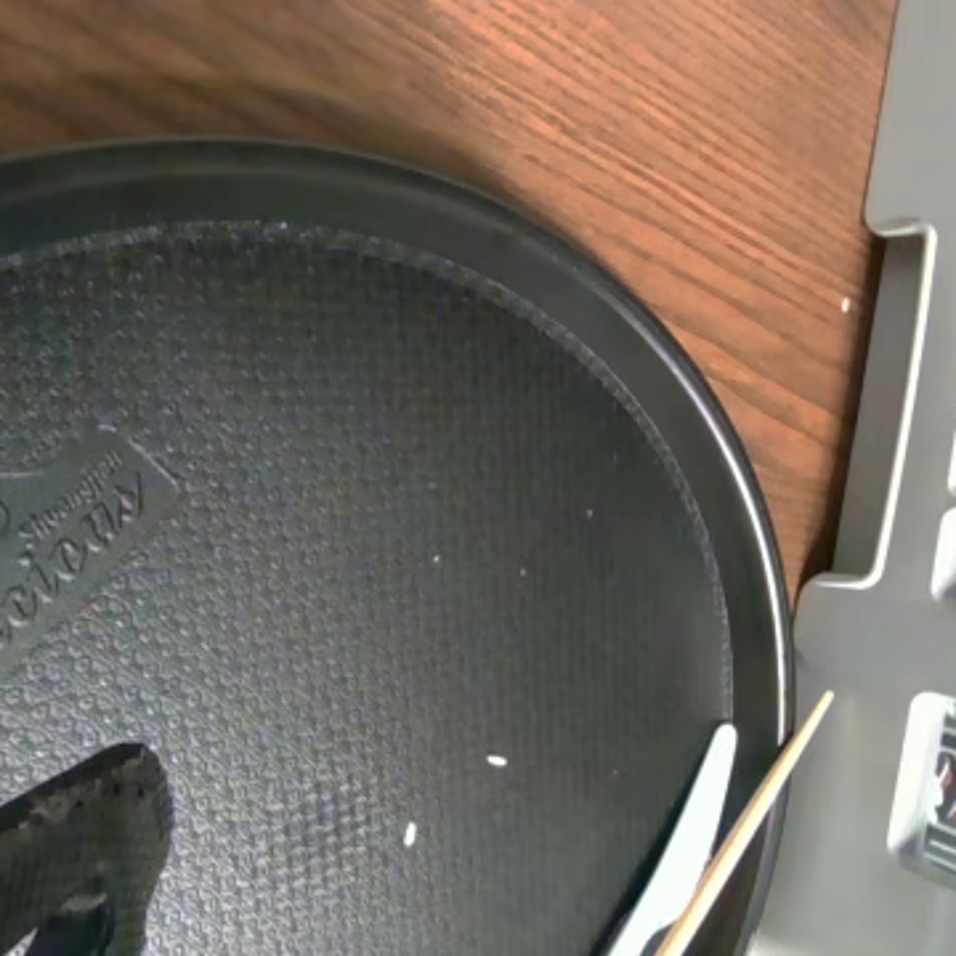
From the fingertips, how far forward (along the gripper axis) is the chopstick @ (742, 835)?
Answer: 0.153 m.
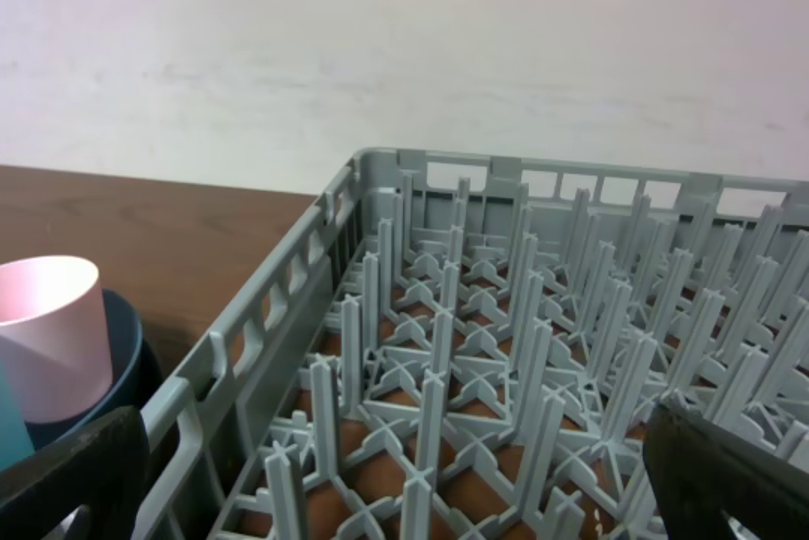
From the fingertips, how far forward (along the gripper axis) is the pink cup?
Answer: 0.140 m.
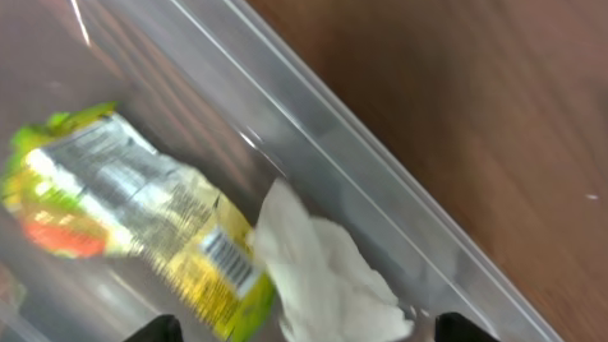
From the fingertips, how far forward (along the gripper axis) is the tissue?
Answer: 0.095 m.
